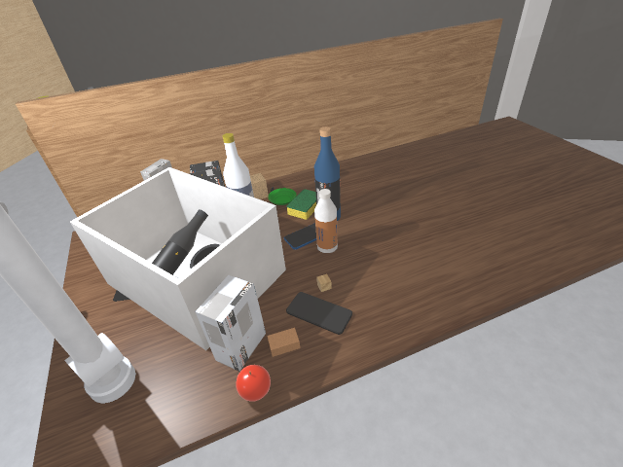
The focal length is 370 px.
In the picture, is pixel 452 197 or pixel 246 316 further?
pixel 452 197

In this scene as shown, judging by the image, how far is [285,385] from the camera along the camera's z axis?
75.7 centimetres

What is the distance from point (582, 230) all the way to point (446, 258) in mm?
428

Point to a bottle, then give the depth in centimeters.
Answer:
(327, 170), 105.0 centimeters

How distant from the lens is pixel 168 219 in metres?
1.11

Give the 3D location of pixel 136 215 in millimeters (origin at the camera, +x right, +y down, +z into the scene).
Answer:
(-485, -50, 1015)

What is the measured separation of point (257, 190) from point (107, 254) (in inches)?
21.55

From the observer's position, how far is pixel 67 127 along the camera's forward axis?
1.21 meters

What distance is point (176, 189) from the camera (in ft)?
3.58

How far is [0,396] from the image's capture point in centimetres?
179.9

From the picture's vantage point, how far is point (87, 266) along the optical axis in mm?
1086

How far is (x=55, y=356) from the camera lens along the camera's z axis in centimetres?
84.8

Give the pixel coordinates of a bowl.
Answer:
(281, 196)

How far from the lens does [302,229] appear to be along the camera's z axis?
1142 mm

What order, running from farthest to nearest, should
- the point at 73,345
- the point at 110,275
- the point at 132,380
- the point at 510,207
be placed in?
the point at 510,207 > the point at 110,275 > the point at 132,380 > the point at 73,345

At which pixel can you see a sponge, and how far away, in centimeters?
(303, 204), 119.7 centimeters

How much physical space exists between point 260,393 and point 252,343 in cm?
12.7

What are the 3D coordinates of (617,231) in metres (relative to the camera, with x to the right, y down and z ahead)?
(0.883, -0.007, 1.053)

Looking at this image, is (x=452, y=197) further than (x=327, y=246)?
Yes

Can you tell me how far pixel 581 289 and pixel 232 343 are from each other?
7.096 feet
